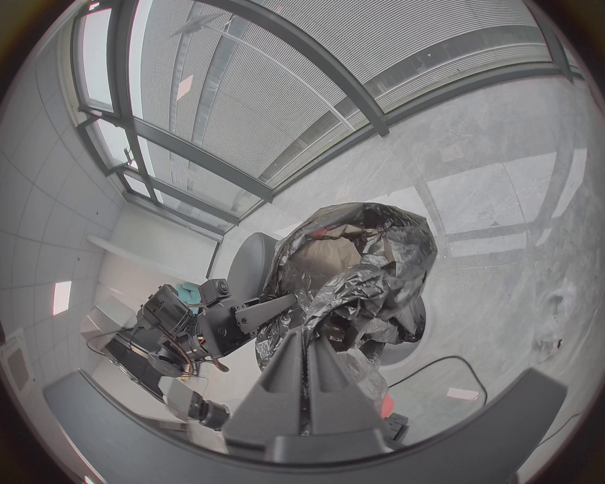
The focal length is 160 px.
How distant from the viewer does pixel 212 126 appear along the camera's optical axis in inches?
44.95

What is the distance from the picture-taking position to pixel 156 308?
0.169 m

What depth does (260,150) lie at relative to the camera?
137.7 centimetres

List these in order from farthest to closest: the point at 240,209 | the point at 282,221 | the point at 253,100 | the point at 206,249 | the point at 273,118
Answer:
the point at 206,249
the point at 240,209
the point at 282,221
the point at 273,118
the point at 253,100

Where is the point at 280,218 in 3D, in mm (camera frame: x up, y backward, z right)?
(228, -1546, -204)

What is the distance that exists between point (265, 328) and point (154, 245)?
4.225 m

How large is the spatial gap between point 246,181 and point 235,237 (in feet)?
4.248

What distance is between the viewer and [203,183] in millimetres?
2034

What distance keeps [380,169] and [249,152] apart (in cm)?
123.9

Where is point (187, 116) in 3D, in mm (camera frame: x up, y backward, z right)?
(1116, -1026, -1011)

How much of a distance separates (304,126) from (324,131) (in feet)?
0.499

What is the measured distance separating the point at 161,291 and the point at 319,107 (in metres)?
1.232

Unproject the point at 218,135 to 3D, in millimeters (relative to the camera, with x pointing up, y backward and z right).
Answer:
(991, -1242, -775)

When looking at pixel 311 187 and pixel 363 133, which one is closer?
pixel 363 133

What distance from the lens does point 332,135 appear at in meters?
1.082

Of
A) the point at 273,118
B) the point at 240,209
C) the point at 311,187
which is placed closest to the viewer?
the point at 273,118

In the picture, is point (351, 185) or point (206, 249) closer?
point (351, 185)

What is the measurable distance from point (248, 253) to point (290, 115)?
105.8 cm

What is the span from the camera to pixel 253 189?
72.42 inches

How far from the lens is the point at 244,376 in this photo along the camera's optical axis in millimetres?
1060

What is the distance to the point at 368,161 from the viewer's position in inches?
34.61

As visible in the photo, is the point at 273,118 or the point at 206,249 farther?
the point at 206,249

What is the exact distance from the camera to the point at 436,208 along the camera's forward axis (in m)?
0.494
